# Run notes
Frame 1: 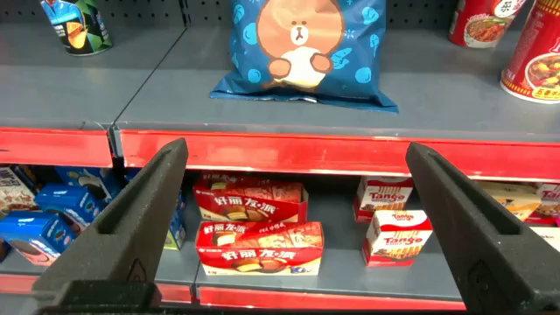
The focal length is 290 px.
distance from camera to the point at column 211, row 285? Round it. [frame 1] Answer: About 60 cm.
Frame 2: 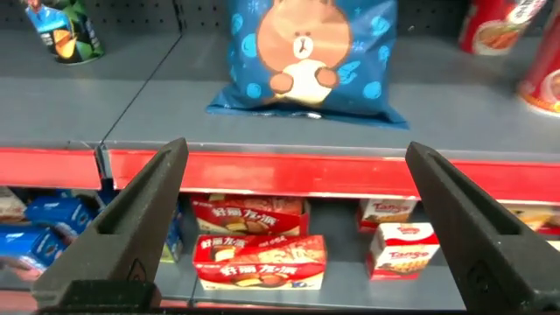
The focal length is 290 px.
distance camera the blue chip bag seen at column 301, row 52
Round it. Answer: Close to 26 cm.
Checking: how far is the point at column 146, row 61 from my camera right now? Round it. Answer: Its depth is about 41 cm.
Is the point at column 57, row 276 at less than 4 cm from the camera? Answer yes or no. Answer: no
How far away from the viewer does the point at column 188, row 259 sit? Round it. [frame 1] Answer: 64 cm from the camera.
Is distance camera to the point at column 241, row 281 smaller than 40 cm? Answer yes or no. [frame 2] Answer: no
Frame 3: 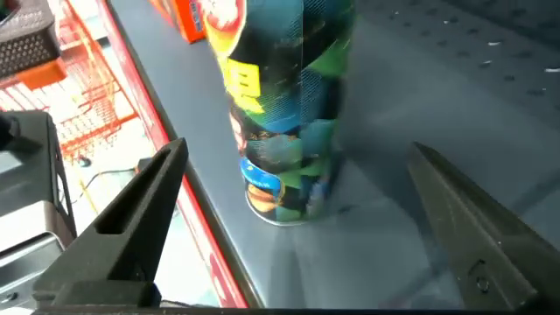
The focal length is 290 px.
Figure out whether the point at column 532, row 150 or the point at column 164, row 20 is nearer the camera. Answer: Should be the point at column 532, row 150.
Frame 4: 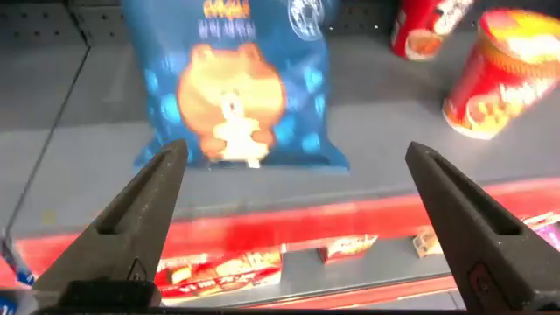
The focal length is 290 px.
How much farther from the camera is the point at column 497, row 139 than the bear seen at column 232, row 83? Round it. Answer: That's about 10 cm.
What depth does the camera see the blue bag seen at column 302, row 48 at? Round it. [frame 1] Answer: I'd estimate 30 cm.
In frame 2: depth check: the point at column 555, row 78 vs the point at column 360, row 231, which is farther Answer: the point at column 360, row 231
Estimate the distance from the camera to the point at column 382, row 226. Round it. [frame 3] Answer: Close to 22 cm.
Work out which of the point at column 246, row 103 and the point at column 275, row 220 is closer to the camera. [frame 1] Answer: The point at column 246, row 103, it seems.
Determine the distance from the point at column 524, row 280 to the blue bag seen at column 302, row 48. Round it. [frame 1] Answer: Around 28 cm, point to point.
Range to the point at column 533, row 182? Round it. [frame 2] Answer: Looks like 27 cm.
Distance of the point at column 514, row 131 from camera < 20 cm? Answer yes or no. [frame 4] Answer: no
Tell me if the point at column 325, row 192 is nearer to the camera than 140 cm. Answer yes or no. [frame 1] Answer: yes
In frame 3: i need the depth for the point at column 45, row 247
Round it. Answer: It's roughly 34 cm from the lens.
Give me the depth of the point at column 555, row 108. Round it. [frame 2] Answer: The camera is 30 cm from the point at column 555, row 108.
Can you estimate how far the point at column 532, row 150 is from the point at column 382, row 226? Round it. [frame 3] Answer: The distance is about 17 cm.
